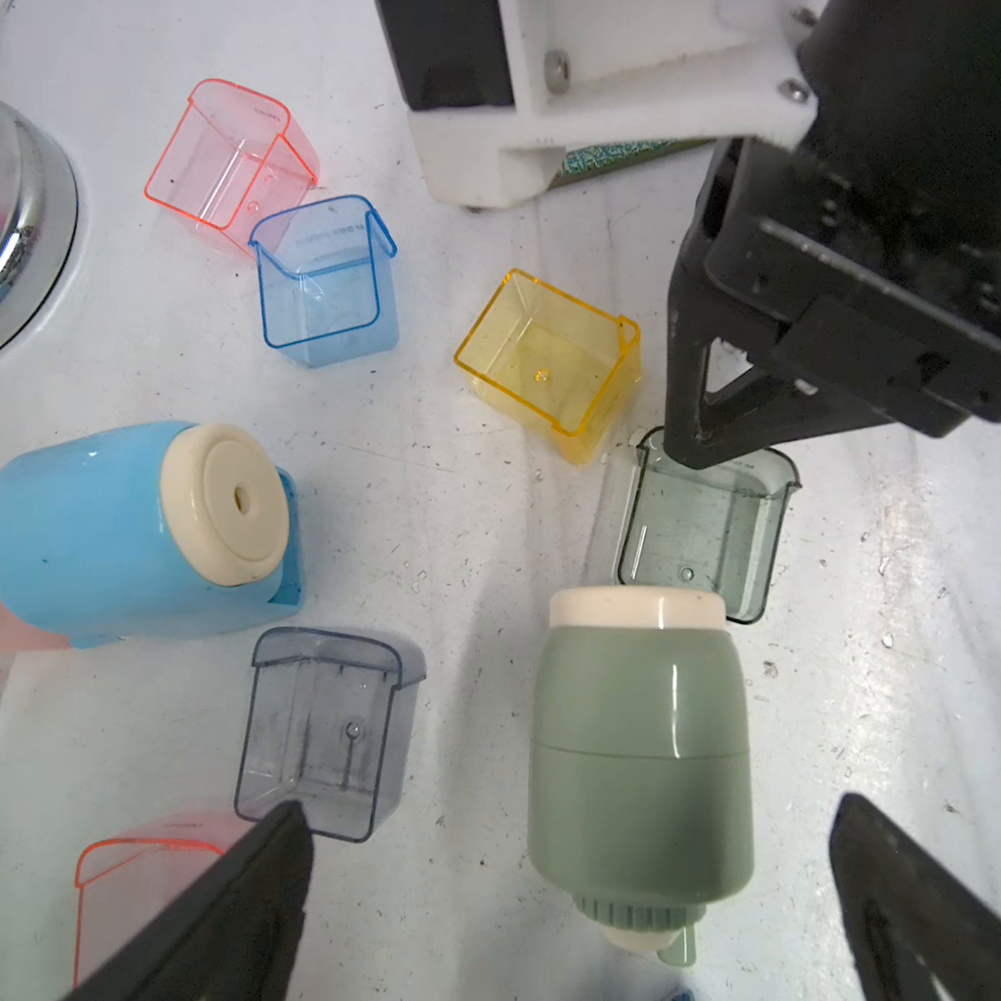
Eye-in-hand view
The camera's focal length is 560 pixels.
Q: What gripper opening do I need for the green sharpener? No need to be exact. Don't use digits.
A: five centimetres
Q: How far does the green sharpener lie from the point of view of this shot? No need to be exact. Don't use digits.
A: thirteen centimetres
